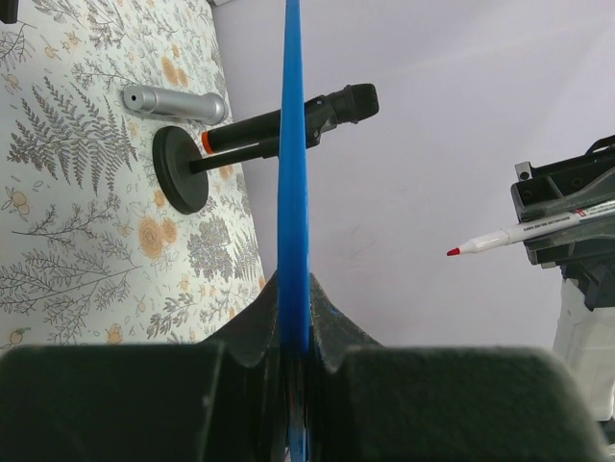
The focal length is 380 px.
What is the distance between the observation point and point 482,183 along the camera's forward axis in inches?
28.84

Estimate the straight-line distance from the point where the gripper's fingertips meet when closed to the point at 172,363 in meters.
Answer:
0.117

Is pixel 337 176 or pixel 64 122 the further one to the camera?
pixel 337 176

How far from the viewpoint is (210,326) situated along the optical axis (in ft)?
1.639

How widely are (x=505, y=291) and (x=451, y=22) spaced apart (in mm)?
536

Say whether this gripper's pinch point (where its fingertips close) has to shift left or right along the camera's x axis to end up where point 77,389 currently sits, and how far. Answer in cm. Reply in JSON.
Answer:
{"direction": "left", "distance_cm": 1.8}

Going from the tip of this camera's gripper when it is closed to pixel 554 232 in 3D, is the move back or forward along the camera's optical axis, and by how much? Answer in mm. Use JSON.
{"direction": "forward", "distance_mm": 59}

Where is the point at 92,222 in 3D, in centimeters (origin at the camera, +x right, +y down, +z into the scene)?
(-17.9, -1.0, 32.3)

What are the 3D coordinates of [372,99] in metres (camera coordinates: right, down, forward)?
(0.091, -0.170, 0.474)

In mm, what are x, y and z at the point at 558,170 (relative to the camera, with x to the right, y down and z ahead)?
(183, -45, 264)

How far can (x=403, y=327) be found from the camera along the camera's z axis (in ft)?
2.561

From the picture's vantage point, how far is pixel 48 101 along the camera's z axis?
0.988 ft

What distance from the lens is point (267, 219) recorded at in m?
0.796

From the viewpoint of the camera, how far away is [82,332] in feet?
0.947

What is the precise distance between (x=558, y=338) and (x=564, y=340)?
0.038 feet

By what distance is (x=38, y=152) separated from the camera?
0.923 feet

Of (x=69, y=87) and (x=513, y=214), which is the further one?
(x=513, y=214)

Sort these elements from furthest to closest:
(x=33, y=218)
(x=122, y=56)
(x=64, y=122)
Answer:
(x=122, y=56), (x=64, y=122), (x=33, y=218)

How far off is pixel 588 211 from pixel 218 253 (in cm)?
46.2

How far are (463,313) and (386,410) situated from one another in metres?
0.808

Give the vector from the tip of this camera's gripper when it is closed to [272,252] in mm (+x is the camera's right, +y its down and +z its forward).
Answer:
(-57, 20, 646)

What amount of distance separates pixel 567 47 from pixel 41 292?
889 mm

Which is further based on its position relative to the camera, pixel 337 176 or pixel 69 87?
pixel 337 176

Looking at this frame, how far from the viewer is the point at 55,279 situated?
0.274 m

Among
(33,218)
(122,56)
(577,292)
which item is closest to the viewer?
(33,218)

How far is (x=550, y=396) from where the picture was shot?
31mm

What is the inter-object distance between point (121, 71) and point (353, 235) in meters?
0.517
